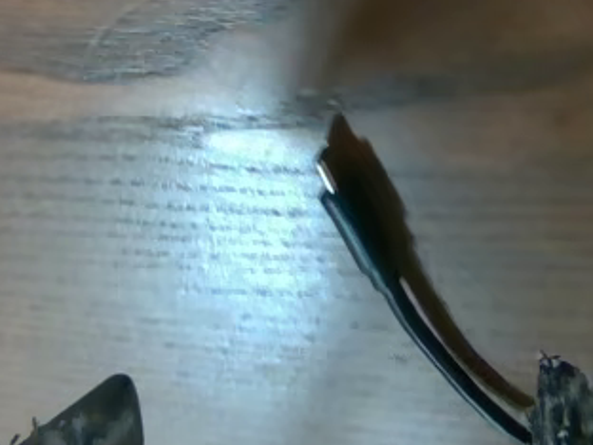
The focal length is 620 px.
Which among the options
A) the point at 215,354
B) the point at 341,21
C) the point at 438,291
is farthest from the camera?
the point at 215,354

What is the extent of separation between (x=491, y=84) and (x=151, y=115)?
69 mm

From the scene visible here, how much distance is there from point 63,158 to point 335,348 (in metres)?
0.079

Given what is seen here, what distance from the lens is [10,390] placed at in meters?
0.193

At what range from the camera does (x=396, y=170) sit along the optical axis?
12.5 cm

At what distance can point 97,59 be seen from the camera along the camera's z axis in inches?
5.00

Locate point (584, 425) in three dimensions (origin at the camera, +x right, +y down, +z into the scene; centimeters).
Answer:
(3.9, 2.7, 8.1)

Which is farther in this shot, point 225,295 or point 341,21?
point 225,295

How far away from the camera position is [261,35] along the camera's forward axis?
117 millimetres

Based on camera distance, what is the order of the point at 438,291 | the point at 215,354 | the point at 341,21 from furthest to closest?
the point at 215,354 > the point at 438,291 > the point at 341,21

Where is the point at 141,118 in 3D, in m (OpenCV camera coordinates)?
(-0.033, -0.022, 0.132)

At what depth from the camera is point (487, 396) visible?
15.1 centimetres

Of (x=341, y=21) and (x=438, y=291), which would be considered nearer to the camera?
(x=341, y=21)

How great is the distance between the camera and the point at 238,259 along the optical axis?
0.480ft

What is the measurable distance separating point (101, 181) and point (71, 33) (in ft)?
0.111

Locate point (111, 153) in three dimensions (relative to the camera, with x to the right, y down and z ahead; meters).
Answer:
(-0.041, -0.015, 0.139)

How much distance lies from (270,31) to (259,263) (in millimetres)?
54

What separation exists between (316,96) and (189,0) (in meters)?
0.030

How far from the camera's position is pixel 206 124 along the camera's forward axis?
129 mm

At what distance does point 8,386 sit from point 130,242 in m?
0.078

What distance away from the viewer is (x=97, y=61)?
12.7 cm

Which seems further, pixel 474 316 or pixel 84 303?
pixel 84 303

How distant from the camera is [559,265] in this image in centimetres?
12.8
